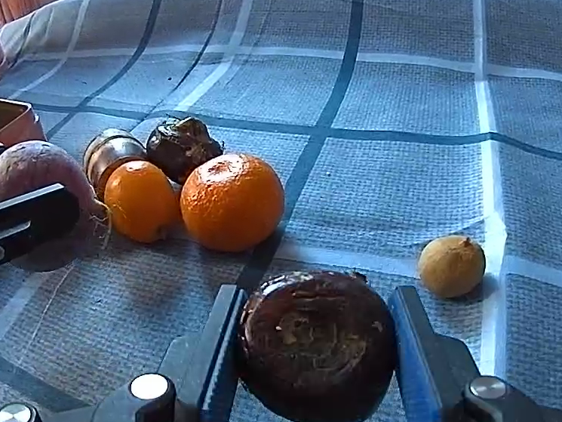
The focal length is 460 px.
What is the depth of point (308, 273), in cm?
11.2
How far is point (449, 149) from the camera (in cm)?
26.2
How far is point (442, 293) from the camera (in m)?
0.176
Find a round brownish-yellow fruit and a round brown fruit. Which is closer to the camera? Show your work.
Round brownish-yellow fruit: pixel (449, 263), depth ≈ 17.3 cm
Round brown fruit: pixel (314, 335), depth ≈ 10.0 cm
Compare the depths: 10.0 < 17.3
Closer to the camera: round brown fruit
